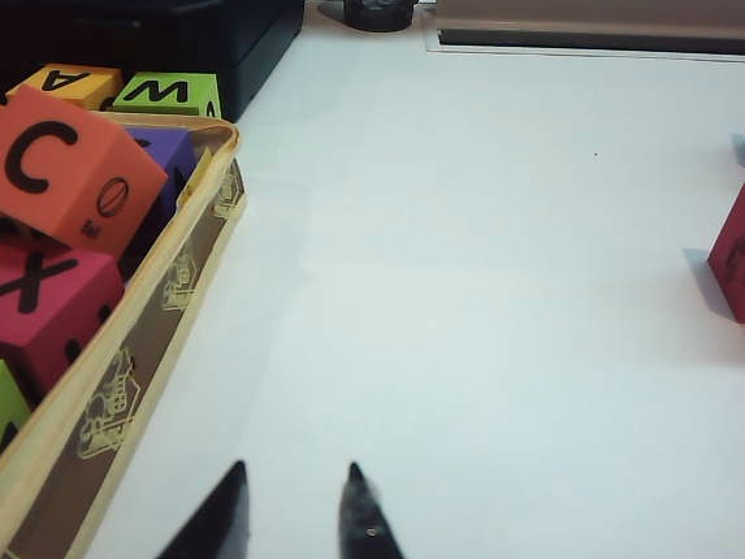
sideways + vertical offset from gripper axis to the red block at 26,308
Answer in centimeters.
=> 10.8 centimeters left, 4.2 centimeters down
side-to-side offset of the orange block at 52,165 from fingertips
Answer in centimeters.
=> 11.0 centimeters left
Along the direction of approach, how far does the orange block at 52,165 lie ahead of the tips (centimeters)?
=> ~15.3 centimeters
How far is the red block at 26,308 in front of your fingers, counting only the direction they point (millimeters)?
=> ~108 millimeters
